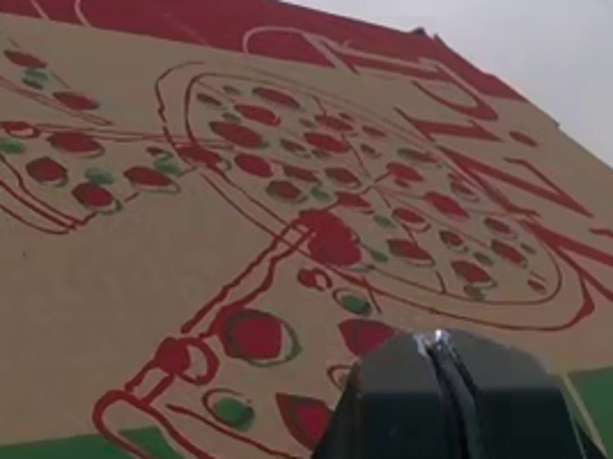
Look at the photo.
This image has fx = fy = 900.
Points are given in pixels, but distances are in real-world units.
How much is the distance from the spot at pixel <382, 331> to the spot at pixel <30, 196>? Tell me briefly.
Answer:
roughly 0.055 metres
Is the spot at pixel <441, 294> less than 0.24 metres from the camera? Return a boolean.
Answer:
True
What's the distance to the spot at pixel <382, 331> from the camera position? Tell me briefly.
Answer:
About 0.134 metres from the camera.
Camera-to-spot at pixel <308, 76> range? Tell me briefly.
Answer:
Roughly 0.231 metres from the viewpoint.
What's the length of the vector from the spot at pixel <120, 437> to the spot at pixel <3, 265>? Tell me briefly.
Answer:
Close to 0.032 metres.
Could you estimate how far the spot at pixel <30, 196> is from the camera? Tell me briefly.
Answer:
0.132 metres.
